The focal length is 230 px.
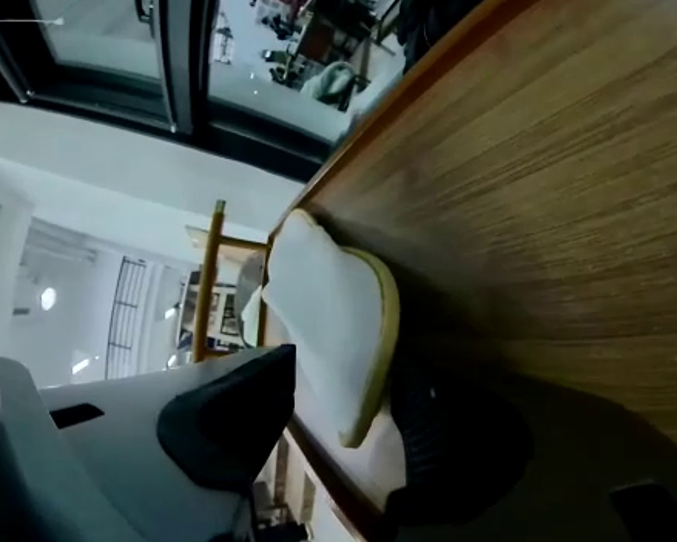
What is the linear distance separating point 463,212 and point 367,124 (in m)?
0.107

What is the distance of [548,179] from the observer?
64 millimetres

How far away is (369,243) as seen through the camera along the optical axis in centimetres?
16.3

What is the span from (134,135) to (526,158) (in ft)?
3.563

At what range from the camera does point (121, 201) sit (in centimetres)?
67.8

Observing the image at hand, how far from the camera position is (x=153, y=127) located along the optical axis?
61.7 centimetres

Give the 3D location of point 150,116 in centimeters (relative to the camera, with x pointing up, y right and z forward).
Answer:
(53.7, -69.6, 59.0)

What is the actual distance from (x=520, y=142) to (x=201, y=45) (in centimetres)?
76.9

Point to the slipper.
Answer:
[326,314]

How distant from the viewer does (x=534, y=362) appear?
0.067 meters

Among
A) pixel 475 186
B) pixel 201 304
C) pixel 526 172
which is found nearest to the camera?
pixel 526 172

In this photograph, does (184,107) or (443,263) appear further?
(184,107)

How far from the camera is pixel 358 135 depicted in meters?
0.167

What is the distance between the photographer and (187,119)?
612 millimetres

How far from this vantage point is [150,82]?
56.3 cm

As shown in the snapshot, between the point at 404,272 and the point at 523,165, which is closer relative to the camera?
the point at 523,165

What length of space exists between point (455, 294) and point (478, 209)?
40 millimetres

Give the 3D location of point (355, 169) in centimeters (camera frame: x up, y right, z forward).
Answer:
(8.6, 1.5, 18.5)
